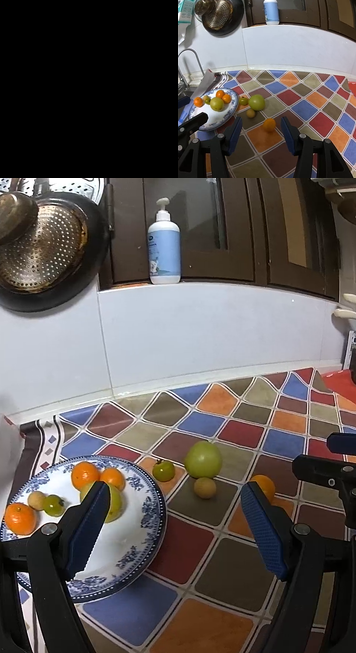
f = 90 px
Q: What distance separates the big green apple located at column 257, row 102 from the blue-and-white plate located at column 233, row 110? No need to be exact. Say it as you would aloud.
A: three inches
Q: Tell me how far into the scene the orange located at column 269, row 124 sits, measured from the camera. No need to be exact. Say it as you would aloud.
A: eight inches
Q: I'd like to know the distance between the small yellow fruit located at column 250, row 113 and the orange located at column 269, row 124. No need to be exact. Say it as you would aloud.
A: three inches
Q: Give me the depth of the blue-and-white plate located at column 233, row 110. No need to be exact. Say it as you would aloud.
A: ten inches
